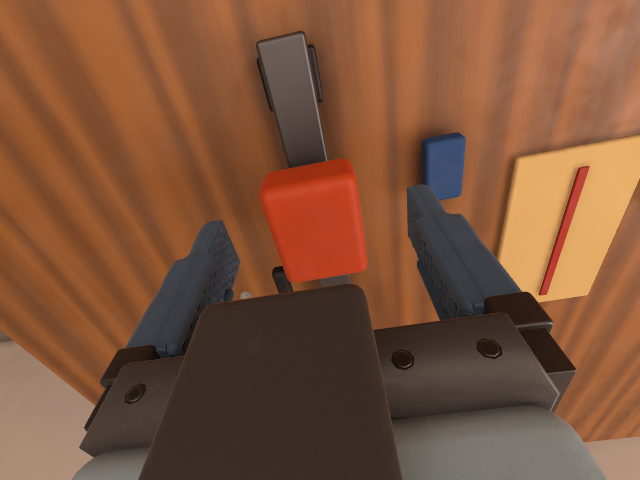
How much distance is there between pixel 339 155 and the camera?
0.297m

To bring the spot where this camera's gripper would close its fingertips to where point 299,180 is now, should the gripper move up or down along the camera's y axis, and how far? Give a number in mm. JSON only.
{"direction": "up", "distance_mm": 34}

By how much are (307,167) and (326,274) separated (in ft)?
0.284

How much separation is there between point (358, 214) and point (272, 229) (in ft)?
0.209

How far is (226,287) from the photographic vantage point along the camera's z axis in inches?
5.69

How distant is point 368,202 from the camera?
328mm

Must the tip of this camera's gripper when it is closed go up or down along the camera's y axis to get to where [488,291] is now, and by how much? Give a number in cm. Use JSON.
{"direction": "down", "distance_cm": 2.1}

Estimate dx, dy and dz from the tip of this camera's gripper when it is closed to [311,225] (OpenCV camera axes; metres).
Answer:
(-0.005, -0.004, 0.066)

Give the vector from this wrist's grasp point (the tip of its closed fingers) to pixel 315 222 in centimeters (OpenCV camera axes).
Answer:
(-0.2, -0.6, 6.4)

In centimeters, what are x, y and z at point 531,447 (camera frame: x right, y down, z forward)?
(3.3, 3.3, 4.9)

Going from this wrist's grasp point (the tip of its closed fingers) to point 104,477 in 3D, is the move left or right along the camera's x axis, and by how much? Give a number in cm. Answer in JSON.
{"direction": "left", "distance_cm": 3.8}

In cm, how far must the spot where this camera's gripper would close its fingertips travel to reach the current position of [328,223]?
6.6

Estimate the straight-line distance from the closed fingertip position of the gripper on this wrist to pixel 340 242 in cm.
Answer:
7.8

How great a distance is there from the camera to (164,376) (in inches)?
2.88

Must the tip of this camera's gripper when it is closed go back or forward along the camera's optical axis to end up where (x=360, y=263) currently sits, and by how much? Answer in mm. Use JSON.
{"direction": "forward", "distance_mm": 89}

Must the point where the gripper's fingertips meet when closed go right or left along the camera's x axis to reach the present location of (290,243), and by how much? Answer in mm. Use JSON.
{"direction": "left", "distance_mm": 21}

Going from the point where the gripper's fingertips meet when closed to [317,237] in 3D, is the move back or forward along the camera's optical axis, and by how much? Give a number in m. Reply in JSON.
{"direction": "forward", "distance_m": 0.072}

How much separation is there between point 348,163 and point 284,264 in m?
0.092

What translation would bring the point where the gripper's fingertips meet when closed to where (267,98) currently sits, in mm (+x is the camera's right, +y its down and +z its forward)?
(-40, -105, 86)

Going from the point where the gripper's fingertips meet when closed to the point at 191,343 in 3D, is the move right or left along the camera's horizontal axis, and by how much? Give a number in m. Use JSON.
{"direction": "left", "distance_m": 0.020}
